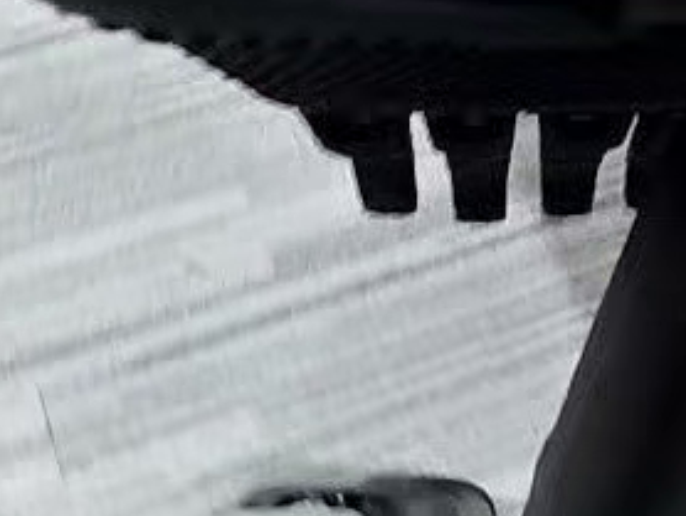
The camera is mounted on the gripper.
lens-to-point (410,317) distance: 0.621m
estimated 3D distance, point (173,33) to point (571,490): 0.054m
camera range to point (173,33): 0.072m
